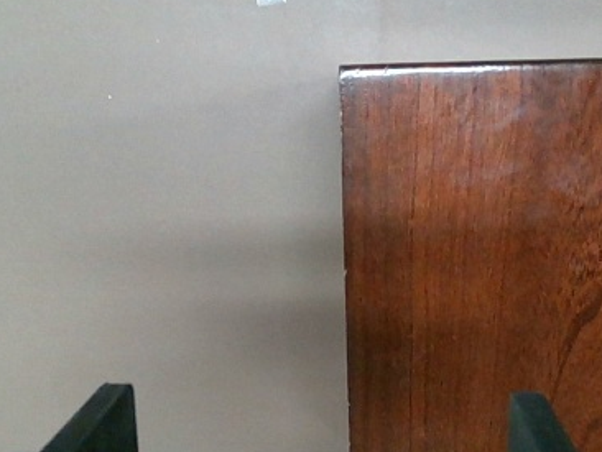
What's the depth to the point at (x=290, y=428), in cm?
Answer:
roughly 60.8cm
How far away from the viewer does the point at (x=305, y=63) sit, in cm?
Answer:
roughly 53.9cm
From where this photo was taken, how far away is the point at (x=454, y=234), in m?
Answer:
roughly 0.348m
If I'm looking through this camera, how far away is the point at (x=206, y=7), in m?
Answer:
roughly 0.536m
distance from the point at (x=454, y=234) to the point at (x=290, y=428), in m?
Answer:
roughly 0.333m
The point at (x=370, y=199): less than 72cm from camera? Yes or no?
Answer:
yes
